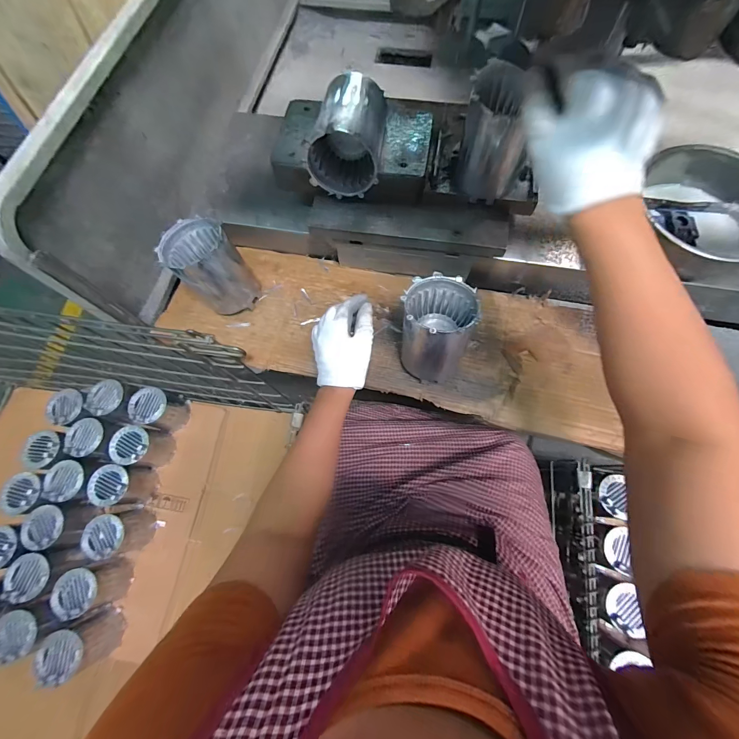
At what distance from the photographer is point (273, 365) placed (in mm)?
511

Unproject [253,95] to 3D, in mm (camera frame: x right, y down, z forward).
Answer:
(-260, -613, 754)

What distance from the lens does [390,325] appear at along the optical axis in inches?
21.11

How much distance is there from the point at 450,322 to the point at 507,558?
13.67 inches

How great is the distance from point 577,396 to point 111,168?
2.388 ft

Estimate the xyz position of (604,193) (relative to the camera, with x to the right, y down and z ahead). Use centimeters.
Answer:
(18.6, -14.0, 26.8)

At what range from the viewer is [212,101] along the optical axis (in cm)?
63.7

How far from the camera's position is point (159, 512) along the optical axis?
0.827m

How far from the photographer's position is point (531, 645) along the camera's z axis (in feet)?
0.748

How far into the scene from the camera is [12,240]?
35.4 cm

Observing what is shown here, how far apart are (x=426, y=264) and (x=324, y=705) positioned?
19.85 inches

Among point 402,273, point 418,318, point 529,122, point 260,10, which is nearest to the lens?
point 529,122

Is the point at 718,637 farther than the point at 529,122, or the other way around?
the point at 529,122

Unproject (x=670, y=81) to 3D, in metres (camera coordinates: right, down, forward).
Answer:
(0.704, -0.674, 0.790)

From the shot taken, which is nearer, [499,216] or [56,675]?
[499,216]

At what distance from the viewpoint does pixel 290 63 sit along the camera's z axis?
2.729 feet

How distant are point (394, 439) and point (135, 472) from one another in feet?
2.075

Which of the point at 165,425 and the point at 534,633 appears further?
the point at 165,425

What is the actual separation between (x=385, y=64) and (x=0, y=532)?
141.7 centimetres

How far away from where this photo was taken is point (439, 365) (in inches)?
18.17

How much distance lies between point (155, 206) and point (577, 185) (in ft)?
1.989

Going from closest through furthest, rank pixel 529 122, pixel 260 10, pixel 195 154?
pixel 529 122, pixel 195 154, pixel 260 10

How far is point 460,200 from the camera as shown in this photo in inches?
19.01
